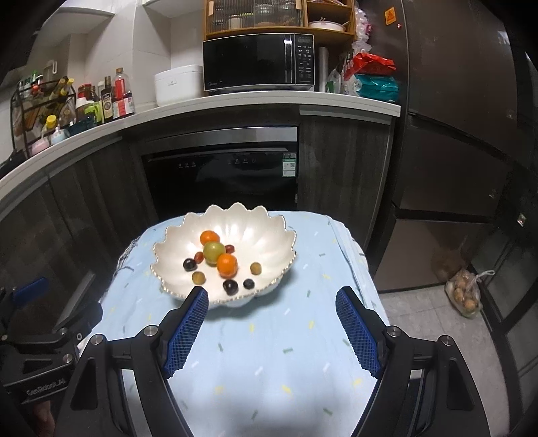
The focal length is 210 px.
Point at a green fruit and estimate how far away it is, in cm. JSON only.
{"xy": [213, 251], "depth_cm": 38.6}
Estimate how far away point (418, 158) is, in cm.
49.9
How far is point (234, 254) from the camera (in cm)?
43.2
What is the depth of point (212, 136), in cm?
59.7
